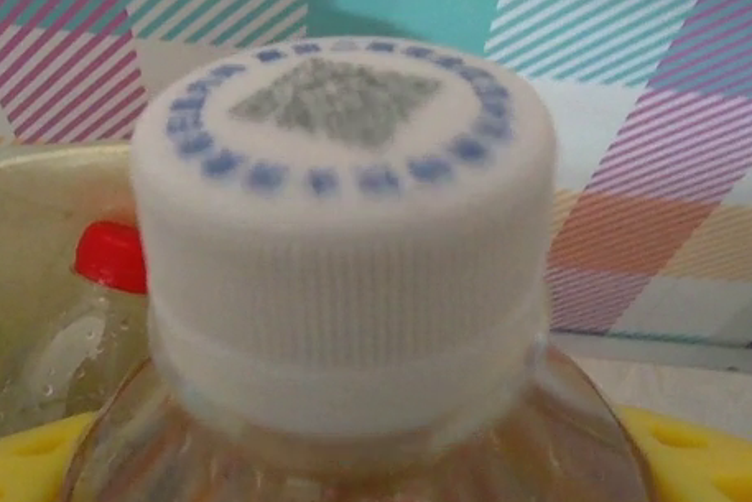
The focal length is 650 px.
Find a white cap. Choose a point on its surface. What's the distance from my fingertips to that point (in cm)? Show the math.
Where the fingertips would meet: pixel (354, 443), depth ≈ 9.3 cm
White cap: pixel (346, 193), depth ≈ 5.5 cm
Ahead = object depth − fingertip depth = 5.5 − 9.3 = -3.8 cm
Right of the fingertips ≈ -0.1 cm
Down from the fingertips ≈ -3.6 cm
Straight-line distance = √(ahead² + right² + down²) = √((-3.8)² + (-0.1)² + (-3.6)²) = 5.2 cm
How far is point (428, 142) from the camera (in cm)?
6.1
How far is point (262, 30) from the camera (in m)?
0.316
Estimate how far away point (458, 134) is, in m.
0.062
